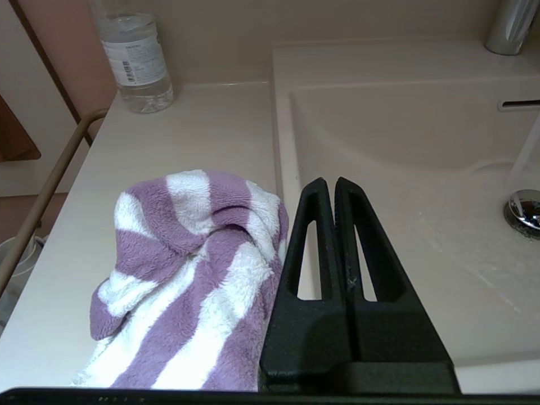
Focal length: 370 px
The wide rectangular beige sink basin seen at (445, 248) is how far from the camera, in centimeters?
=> roughly 37.5 cm
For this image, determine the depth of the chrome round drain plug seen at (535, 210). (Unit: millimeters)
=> roughly 389 mm
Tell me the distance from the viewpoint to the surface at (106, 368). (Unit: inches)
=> roughly 8.4 in
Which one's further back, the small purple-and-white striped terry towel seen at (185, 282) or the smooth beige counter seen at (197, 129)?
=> the smooth beige counter
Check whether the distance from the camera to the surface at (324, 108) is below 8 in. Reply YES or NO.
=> NO
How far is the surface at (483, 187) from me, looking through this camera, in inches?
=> roughly 16.9 in
